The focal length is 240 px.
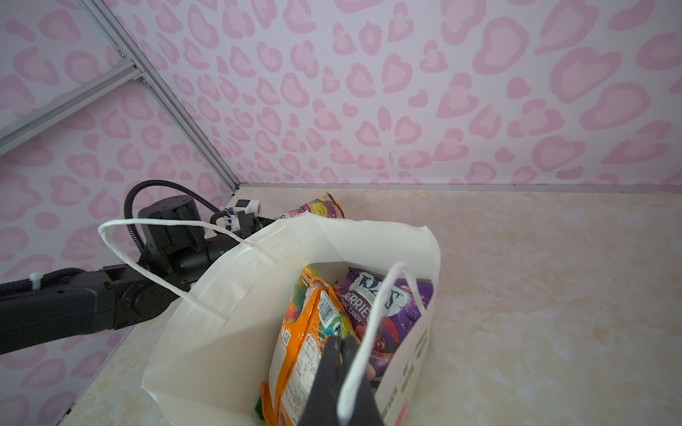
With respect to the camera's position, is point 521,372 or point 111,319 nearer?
point 111,319

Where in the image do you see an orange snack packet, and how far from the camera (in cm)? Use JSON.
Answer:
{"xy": [306, 340], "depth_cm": 22.8}

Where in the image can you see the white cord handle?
(373, 324)

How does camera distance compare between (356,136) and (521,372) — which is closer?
(521,372)

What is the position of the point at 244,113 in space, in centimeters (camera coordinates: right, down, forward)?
(-25.2, -25.3, 64.3)

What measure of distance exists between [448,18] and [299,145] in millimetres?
416

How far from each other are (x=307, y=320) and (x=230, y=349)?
0.297ft

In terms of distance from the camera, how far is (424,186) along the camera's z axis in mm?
574

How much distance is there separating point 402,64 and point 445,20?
84mm

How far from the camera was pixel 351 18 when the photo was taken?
408mm

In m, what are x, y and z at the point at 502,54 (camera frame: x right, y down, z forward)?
(0.255, -0.230, 0.369)

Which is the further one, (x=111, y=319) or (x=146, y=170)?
(x=146, y=170)

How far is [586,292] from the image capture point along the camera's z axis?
341mm

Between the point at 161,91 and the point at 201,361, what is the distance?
723 mm

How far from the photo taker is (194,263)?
350 millimetres

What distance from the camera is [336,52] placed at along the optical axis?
454mm

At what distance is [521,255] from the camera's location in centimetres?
40.0

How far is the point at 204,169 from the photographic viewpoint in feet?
2.658

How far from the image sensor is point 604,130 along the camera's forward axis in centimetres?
38.9
